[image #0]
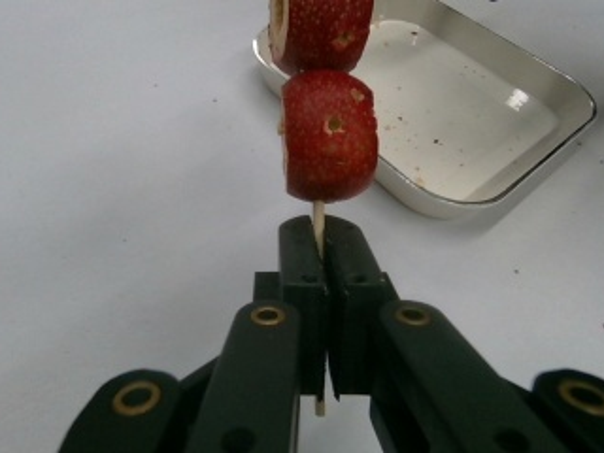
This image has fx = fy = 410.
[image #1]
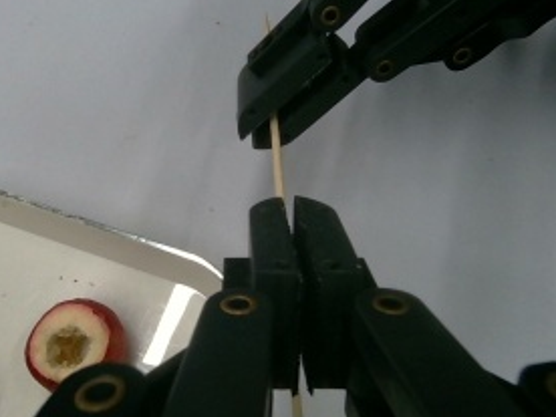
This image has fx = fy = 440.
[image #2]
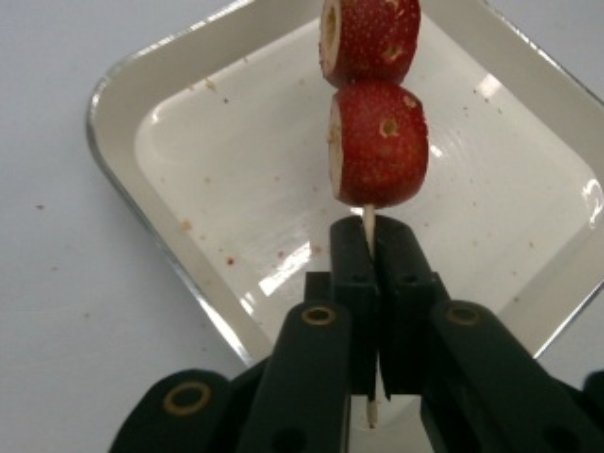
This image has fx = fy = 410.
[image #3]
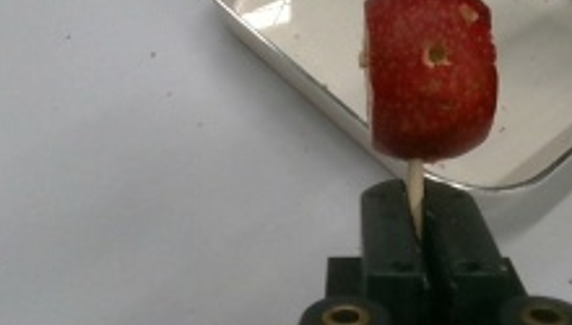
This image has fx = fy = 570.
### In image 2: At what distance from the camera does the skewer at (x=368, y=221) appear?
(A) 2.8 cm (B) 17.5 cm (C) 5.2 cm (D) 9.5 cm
D

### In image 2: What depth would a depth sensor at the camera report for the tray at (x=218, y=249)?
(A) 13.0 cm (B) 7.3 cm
A

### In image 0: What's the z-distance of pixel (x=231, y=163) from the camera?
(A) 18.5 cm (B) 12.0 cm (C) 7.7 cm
A

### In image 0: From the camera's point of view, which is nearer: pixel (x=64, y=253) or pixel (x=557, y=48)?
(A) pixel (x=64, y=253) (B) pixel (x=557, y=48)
A

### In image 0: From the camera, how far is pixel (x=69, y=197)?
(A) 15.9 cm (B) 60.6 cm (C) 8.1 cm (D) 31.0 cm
A

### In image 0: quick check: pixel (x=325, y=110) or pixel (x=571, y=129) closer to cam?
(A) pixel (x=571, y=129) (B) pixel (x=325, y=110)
B

